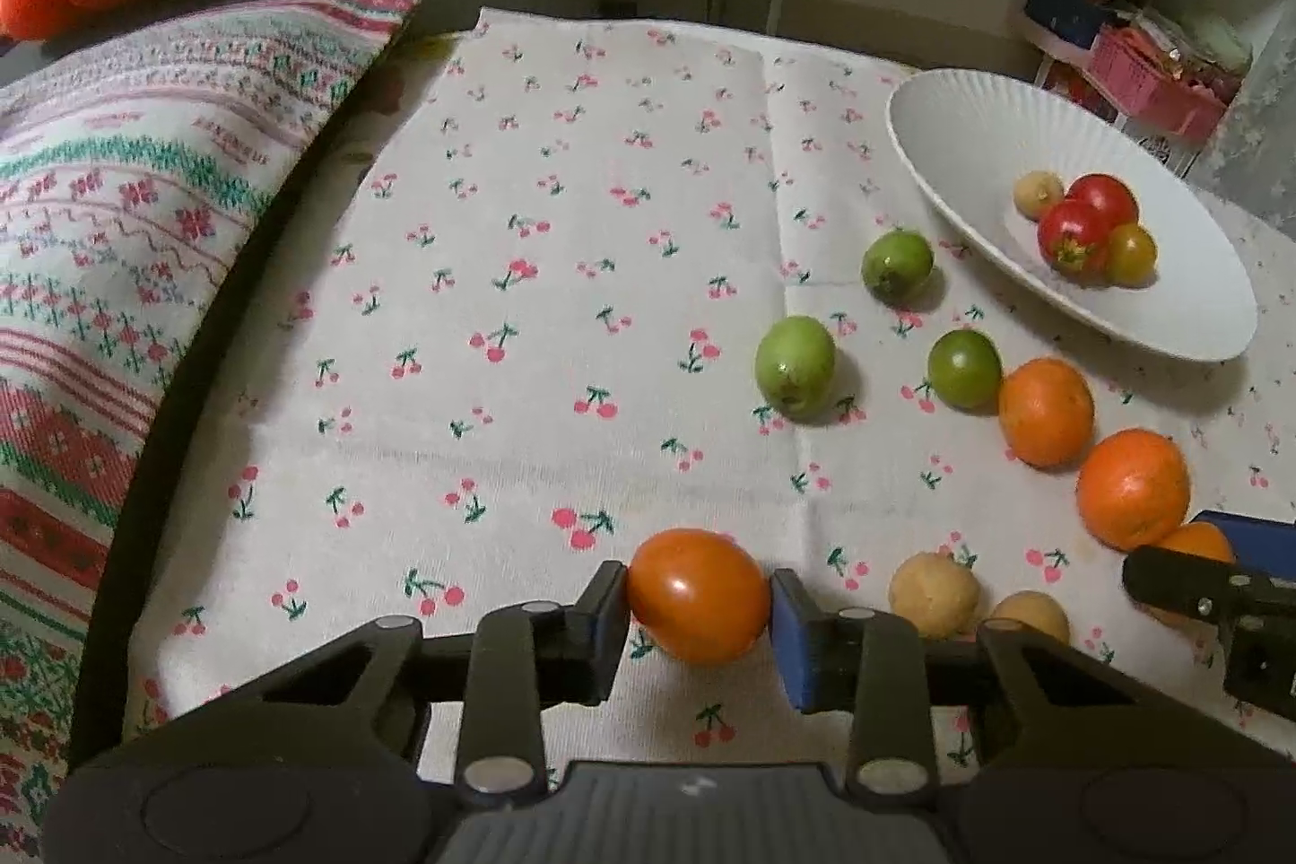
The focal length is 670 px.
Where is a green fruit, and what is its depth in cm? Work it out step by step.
Position in the image: (795, 366)
Endpoints: (783, 413), (806, 316)
Apparent span = sqrt((806 - 783)**2 + (413 - 316)**2) = 100 px
Real span ~ 3.2 cm
Depth = focal length * real span / apparent span = 670 * 3.2 / 100 = 21.4 cm
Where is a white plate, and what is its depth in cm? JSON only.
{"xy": [969, 131], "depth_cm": 30.3}
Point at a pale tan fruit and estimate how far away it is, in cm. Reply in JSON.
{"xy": [934, 592], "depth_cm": 16.8}
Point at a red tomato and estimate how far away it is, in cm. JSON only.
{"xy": [1074, 236], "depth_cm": 25.6}
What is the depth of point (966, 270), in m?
0.274
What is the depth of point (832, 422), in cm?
22.1
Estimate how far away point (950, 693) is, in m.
0.093
